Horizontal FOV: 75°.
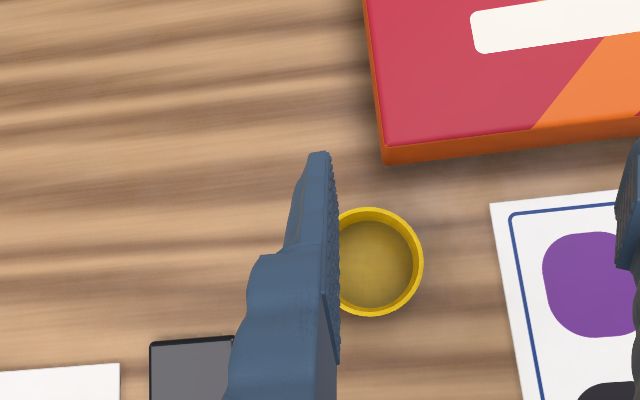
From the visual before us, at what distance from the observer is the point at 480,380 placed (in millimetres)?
315

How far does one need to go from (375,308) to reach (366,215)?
2.82 inches

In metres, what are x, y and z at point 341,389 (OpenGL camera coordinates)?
(0.017, -0.147, -0.326)

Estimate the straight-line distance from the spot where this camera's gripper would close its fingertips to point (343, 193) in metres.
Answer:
0.15

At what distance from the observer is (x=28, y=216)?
1.278 ft

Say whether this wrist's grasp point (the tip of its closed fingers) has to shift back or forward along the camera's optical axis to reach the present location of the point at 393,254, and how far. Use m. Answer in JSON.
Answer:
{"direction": "forward", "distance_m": 0.133}

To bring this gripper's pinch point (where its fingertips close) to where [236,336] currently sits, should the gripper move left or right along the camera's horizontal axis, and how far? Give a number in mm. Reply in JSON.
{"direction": "left", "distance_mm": 29}

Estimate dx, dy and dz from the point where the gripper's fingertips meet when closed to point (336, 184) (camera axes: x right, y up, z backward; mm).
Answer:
(7, 5, -155)

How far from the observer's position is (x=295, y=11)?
39.6 cm

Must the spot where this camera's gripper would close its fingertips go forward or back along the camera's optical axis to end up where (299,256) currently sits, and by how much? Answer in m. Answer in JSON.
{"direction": "back", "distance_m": 0.073}

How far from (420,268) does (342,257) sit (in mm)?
74

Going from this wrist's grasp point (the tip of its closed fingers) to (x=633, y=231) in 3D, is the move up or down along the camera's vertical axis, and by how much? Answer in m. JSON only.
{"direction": "down", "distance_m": 0.019}

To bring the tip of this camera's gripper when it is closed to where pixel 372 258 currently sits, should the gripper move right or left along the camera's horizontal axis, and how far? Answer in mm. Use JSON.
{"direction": "right", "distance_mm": 35}

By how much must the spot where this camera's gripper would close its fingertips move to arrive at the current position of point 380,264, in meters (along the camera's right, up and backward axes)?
(0.041, -0.060, -0.133)

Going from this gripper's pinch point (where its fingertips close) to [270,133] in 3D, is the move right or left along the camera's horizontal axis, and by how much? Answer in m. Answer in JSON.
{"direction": "left", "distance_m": 0.052}

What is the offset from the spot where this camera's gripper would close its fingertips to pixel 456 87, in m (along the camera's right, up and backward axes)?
(0.091, 0.073, -0.101)

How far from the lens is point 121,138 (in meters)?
0.39

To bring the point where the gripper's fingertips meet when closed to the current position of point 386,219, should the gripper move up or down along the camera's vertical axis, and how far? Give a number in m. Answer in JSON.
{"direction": "down", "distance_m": 0.024}

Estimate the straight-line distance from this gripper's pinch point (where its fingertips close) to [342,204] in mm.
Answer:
152

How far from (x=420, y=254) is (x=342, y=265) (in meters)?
0.07
